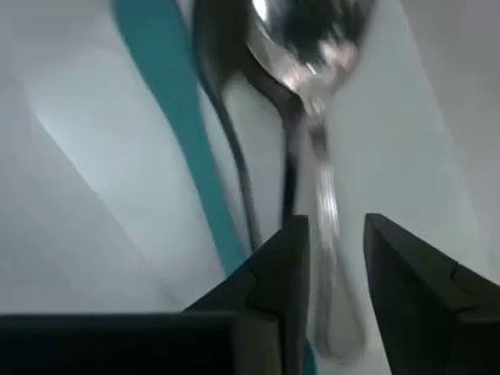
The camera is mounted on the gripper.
If a marble started at the teal utensil at (x=148, y=16) and rolled straight toward the left edge of the photo, would it cross the photo's centre line? Answer: No.
If the robot was trying to centre the teal utensil at (x=148, y=16), did its aim overshoot to the right? Answer: Yes.
